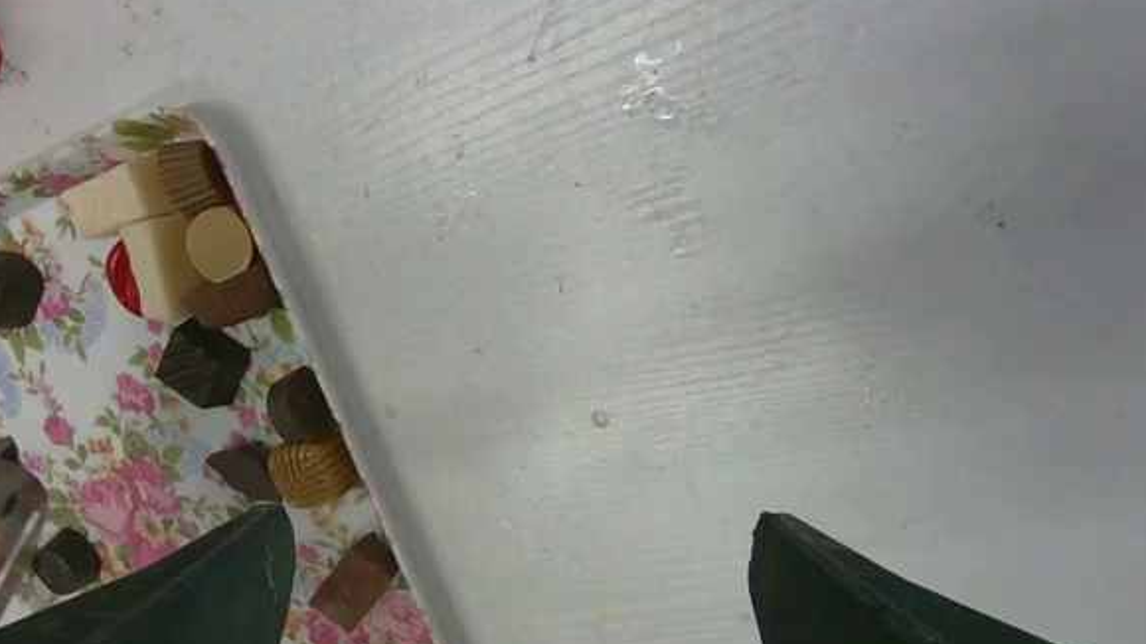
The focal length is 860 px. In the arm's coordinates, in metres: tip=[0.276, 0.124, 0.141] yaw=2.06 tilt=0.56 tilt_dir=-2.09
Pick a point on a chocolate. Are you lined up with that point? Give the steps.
Chocolate: pixel (202, 360)
Where the gripper would land: (663, 313)
Error right in the picture ≈ -0.161 m
Error up in the picture ≈ -0.028 m
Picture right, in the arm's axes = (cos(yaw), sin(yaw)) = (cos(2.06), sin(2.06)) = (-0.470, 0.883)
Picture up, in the arm's axes = (-sin(yaw), cos(yaw)) = (-0.883, -0.470)
Move = error right × picture right + error up × picture up = -0.161 × (-0.470, 0.883) + (-0.028) × (-0.883, -0.470) = (0.100, -0.129) m
Goal = tip + move = (0.276, 0.124) + (0.100, -0.129) = (0.376, -0.005) m
Distance to move = √(0.100² + (-0.129)²) = 0.163 m
Lined up (within 0.02 m)? 0.163 ≥ 0.02, so no
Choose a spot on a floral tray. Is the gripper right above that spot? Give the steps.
Floral tray: pixel (52, 384)
Where the gripper would land: (663, 313)
Error right in the picture ≈ -0.252 m
Error up in the picture ≈ -0.053 m
Picture right, in the arm's axes = (cos(yaw), sin(yaw)) = (cos(2.06), sin(2.06)) = (-0.470, 0.883)
Picture up, in the arm's axes = (-sin(yaw), cos(yaw)) = (-0.883, -0.470)
Move = error right × picture right + error up × picture up = -0.252 × (-0.470, 0.883) + (-0.053) × (-0.883, -0.470) = (0.165, -0.198) m
Goal = tip + move = (0.276, 0.124) + (0.165, -0.198) = (0.441, -0.074) m
Distance to move = √(0.165² + (-0.198)²) = 0.258 m
Lined up (within 0.02 m)? 0.258 ≥ 0.02, so no
